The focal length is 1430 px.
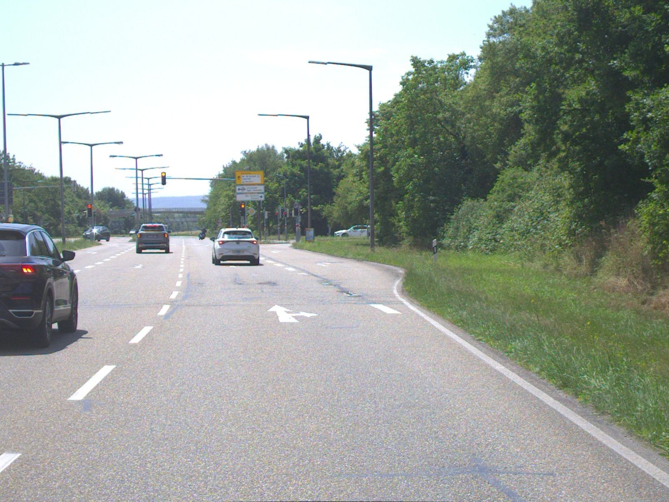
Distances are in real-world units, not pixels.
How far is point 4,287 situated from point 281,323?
232 inches

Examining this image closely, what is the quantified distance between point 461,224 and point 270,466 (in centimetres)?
6474

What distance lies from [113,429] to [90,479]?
211 cm

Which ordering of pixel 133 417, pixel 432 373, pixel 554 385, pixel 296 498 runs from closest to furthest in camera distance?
1. pixel 296 498
2. pixel 133 417
3. pixel 554 385
4. pixel 432 373

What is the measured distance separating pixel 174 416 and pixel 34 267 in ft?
19.1

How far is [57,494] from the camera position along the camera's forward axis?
26.6 feet

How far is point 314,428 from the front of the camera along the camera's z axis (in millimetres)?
10566

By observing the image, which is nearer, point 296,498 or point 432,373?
point 296,498

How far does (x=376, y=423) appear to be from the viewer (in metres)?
10.8

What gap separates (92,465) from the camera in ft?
29.8

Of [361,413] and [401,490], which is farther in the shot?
[361,413]

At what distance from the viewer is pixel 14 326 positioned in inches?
645

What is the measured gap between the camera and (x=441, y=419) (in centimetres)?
1100

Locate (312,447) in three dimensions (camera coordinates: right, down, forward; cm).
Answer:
(-15, 132, 971)

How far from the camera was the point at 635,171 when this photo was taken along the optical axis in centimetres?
4099

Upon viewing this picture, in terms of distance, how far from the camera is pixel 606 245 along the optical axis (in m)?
39.4

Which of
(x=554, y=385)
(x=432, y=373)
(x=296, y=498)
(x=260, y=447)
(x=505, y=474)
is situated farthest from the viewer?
(x=432, y=373)

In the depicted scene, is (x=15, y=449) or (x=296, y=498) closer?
(x=296, y=498)

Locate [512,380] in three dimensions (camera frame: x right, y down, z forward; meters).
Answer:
(1.70, 1.22, 13.70)

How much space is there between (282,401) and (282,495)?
413 cm

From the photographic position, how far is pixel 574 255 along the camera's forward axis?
4471 centimetres

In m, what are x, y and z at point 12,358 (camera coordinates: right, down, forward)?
(-3.61, 1.20, 16.05)

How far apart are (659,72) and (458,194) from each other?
52017 millimetres
